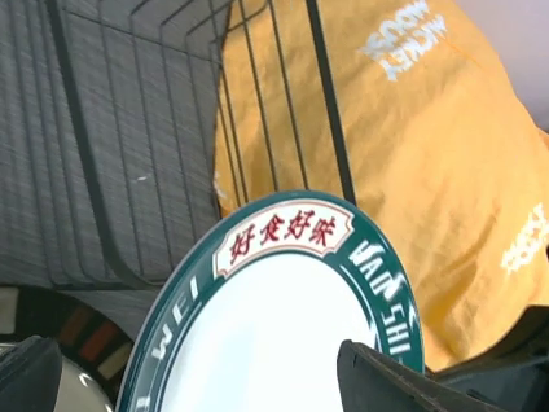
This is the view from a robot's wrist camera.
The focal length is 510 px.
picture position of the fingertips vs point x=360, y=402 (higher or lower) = Higher.
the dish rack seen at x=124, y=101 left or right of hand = Left.
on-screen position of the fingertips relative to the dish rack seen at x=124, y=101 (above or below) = Below.
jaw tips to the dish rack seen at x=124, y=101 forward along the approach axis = 29 centimetres.
